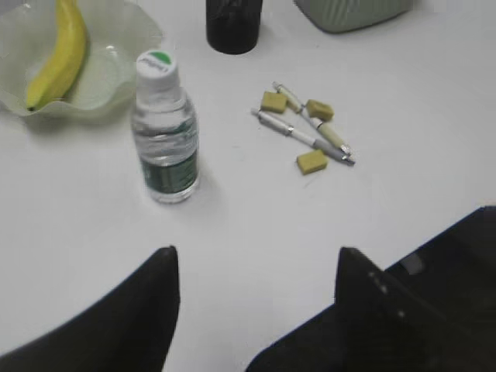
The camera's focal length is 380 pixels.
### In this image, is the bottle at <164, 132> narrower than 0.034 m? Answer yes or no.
no

